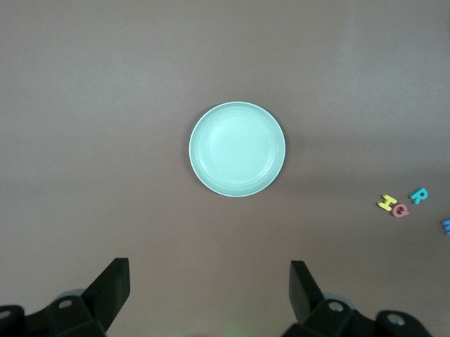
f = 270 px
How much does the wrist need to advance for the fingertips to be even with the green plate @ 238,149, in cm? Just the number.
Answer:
43.0
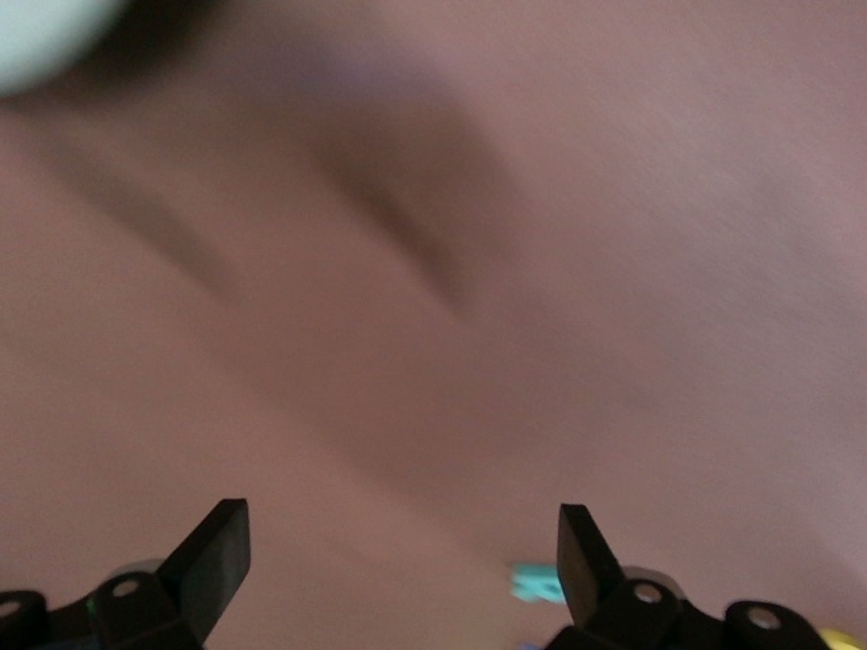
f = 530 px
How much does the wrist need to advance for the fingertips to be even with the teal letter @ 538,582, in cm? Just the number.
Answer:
14.5
